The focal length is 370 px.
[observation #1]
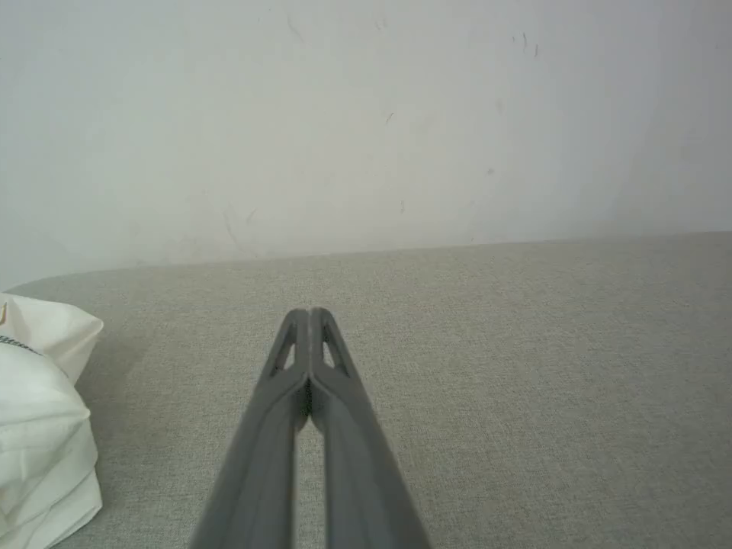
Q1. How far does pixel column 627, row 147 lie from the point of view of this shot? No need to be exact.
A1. 59 cm.

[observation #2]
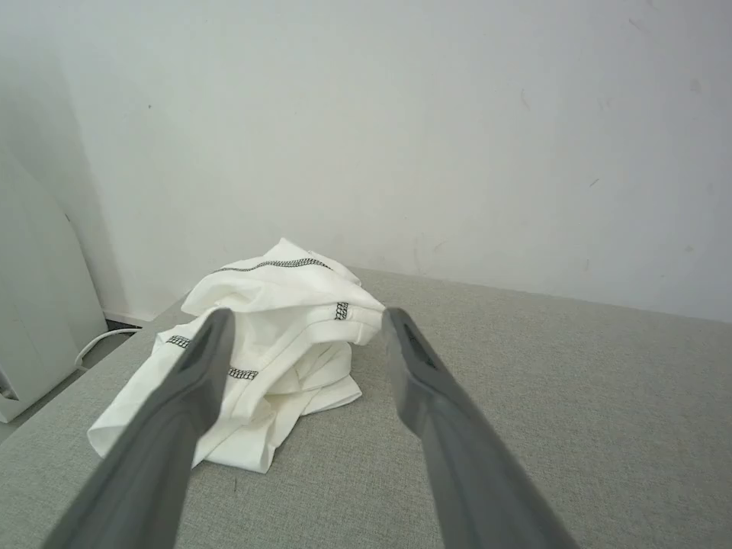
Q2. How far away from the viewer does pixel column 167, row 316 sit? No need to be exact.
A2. 46 cm.

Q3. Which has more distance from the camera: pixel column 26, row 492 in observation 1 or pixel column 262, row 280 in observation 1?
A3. Pixel column 262, row 280 in observation 1.

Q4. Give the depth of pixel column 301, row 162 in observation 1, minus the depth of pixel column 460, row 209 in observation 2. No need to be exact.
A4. -13 cm.

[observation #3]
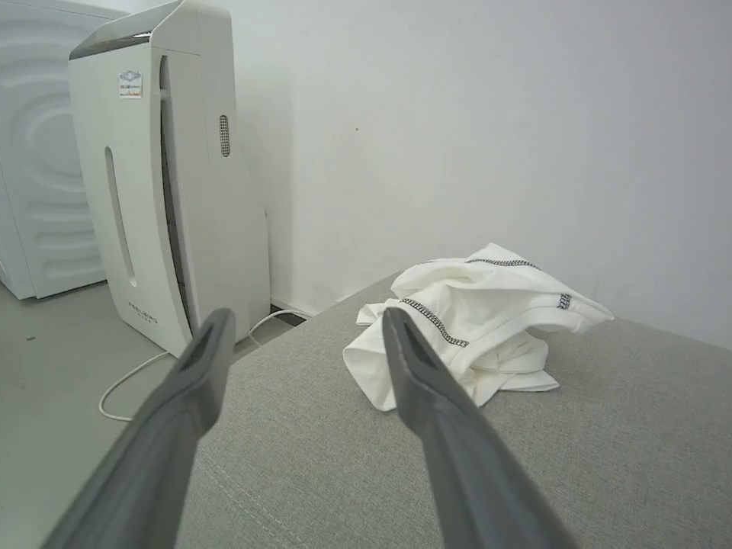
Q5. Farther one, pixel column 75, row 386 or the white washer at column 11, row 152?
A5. The white washer at column 11, row 152.

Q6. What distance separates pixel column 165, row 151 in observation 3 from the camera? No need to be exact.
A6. 75 cm.

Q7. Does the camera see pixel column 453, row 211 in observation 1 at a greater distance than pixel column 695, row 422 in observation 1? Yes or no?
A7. Yes.

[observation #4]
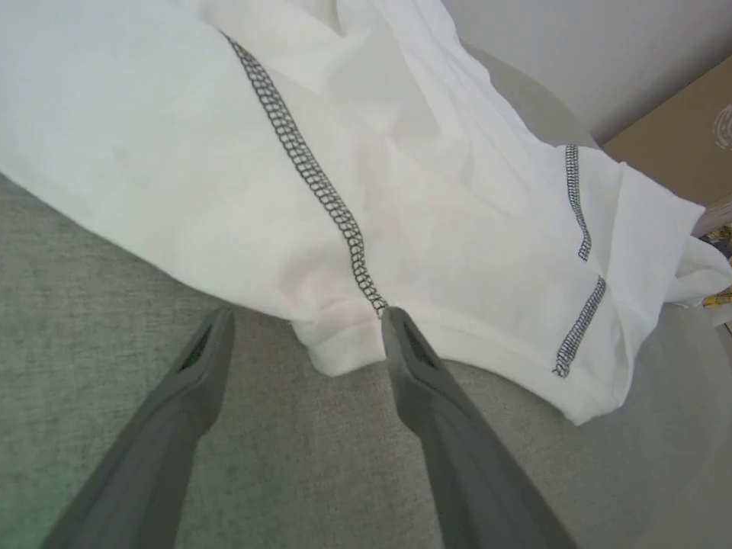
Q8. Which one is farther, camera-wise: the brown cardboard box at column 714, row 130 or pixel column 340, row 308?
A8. The brown cardboard box at column 714, row 130.

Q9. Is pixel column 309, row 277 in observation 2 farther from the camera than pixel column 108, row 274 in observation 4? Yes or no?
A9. Yes.

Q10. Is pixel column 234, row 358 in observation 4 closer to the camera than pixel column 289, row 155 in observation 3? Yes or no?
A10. Yes.

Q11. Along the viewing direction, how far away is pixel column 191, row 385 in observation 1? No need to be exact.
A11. 27 cm.

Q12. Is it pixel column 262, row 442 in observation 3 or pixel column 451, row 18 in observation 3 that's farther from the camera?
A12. Pixel column 451, row 18 in observation 3.

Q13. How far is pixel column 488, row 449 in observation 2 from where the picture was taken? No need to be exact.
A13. 6 cm.

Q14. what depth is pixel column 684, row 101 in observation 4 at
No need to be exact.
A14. 85 cm.

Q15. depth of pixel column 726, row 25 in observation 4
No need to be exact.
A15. 75 cm.

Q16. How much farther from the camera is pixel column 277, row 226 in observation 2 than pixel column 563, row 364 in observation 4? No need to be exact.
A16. 56 cm.

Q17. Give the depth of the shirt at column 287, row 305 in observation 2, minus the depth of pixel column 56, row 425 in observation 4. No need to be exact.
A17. 17 cm.

